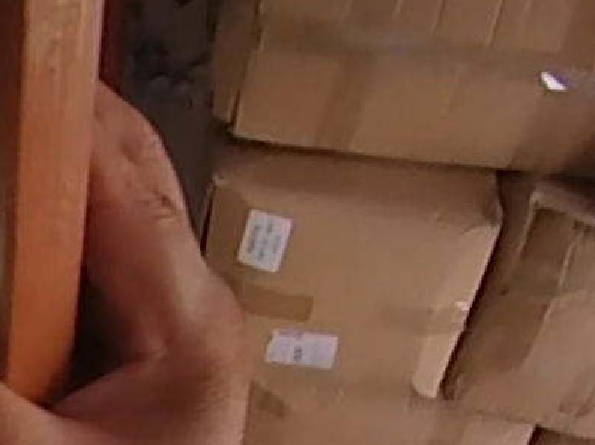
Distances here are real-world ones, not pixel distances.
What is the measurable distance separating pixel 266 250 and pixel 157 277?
53.21 inches

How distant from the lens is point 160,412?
0.815 feet

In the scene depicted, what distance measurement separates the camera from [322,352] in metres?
1.720

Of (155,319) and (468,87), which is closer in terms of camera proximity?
(155,319)

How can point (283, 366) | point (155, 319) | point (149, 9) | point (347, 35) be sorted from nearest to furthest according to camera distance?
point (155, 319) < point (347, 35) < point (283, 366) < point (149, 9)

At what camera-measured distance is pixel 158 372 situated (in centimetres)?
24.9

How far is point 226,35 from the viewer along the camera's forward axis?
5.095 feet

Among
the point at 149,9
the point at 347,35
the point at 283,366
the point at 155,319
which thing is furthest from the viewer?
the point at 149,9

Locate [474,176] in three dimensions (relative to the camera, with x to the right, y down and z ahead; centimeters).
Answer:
(23.8, -6.3, 160.7)

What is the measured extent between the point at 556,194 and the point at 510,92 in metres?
0.149

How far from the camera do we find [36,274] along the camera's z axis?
0.221m

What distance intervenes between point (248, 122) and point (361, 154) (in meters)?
0.169

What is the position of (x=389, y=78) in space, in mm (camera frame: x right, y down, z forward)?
(122, -191, 1558)

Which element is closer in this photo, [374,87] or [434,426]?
[374,87]

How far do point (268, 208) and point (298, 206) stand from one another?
46mm

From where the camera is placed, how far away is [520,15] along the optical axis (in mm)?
1490

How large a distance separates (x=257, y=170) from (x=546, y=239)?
16.09 inches

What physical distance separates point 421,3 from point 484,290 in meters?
0.425

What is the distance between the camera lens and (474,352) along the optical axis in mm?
1719

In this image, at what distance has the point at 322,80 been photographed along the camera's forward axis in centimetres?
156.4

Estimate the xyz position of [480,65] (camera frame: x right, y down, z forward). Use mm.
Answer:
(234, -204, 1529)

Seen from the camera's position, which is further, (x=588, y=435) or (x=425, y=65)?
(x=588, y=435)

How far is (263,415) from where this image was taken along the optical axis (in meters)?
1.838
